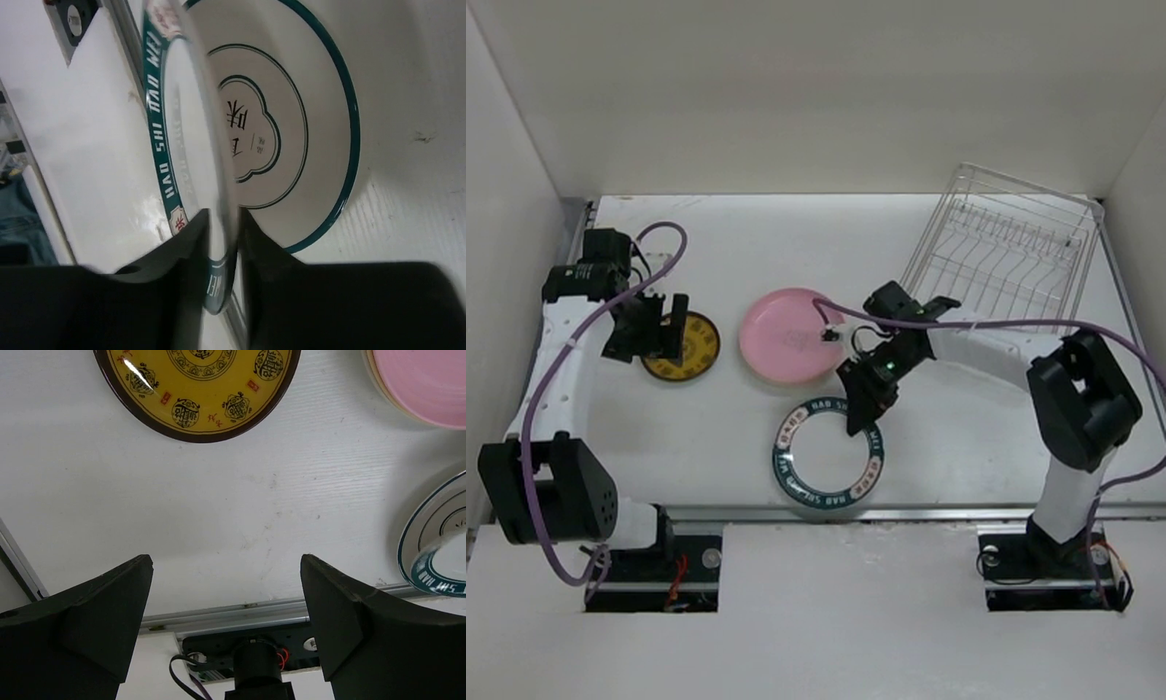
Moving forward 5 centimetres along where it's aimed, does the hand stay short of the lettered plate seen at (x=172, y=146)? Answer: yes
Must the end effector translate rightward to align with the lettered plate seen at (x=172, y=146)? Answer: no
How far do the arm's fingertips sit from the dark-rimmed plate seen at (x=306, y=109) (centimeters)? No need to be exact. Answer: 8 centimetres
